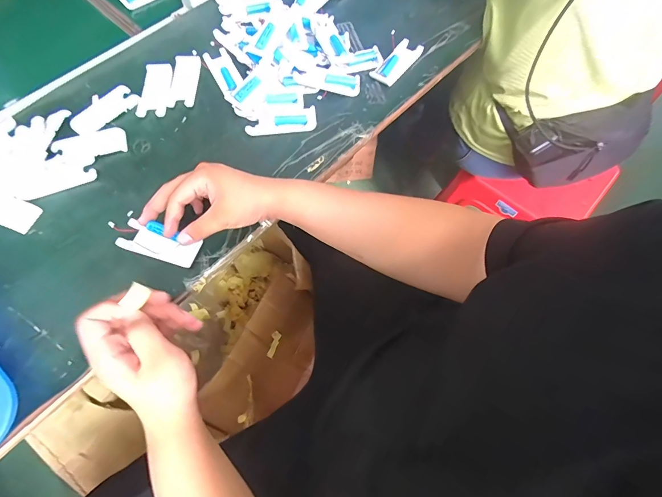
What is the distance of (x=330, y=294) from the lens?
634 millimetres

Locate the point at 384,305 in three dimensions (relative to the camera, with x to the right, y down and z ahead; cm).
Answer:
(10.0, 10.5, 64.0)

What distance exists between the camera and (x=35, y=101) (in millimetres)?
519

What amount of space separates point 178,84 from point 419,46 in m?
0.40

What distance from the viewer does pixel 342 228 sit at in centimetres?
42.3

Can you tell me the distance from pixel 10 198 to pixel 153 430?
38.7cm

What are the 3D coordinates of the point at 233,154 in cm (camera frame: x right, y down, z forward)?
(-14.4, -13.8, 50.8)

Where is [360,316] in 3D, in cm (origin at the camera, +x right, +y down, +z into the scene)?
(5.5, 12.5, 64.1)

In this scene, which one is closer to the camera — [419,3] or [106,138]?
[106,138]

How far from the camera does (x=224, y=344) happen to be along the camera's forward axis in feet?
2.65

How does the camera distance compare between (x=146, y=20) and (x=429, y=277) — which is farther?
(x=146, y=20)

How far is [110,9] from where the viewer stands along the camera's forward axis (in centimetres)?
64.2

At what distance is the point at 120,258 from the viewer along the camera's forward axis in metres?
0.43

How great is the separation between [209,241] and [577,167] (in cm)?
66.9

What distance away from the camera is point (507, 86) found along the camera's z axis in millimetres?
603

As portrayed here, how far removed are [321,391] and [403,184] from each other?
96.7 centimetres

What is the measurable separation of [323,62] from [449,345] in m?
0.47

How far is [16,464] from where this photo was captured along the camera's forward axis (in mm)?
933

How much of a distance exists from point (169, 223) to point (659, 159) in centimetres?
180.3

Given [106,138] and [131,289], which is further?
[106,138]

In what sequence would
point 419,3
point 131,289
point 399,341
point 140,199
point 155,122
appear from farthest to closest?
point 419,3 > point 155,122 > point 140,199 > point 399,341 > point 131,289

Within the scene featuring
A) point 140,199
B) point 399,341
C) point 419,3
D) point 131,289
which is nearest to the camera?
point 131,289

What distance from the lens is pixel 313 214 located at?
420 millimetres
